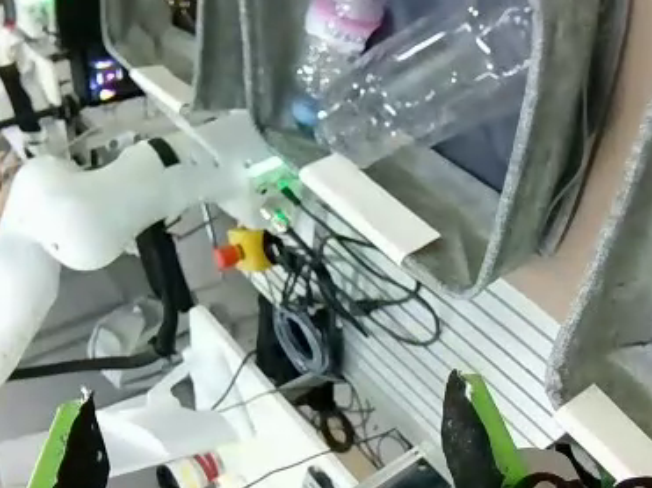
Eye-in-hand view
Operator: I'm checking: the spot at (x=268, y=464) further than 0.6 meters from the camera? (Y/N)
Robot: Y
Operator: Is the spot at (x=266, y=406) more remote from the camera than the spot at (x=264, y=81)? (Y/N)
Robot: Y
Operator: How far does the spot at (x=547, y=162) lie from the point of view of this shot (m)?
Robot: 0.321
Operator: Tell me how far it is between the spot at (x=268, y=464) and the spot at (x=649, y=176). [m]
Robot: 0.762
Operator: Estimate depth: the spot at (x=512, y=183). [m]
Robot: 0.310
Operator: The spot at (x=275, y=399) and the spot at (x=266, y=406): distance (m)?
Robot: 0.026
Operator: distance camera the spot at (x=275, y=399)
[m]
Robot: 0.845
